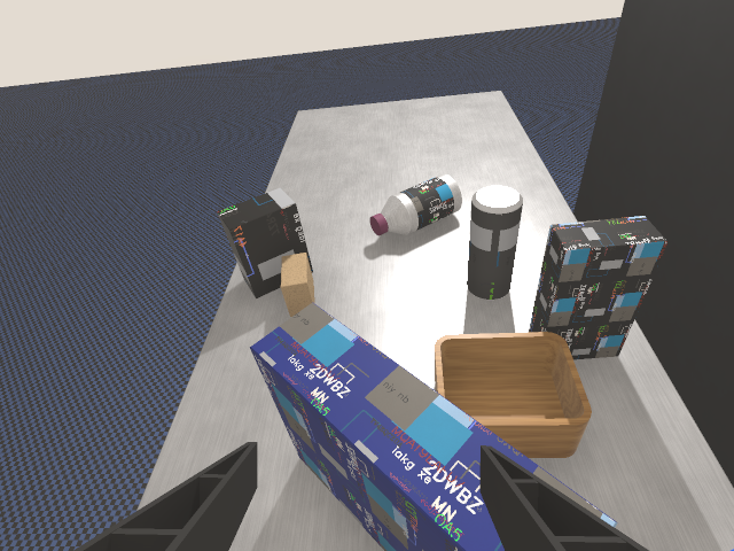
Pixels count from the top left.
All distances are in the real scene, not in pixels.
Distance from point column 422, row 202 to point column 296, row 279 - 0.22 m
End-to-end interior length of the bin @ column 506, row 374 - 0.11 m
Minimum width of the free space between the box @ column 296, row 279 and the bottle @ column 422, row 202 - 0.11 m
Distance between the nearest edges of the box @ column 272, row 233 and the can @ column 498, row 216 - 0.21 m
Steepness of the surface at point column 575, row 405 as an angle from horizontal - 90°
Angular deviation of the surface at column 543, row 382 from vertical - 90°
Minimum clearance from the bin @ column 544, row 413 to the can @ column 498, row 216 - 0.10 m
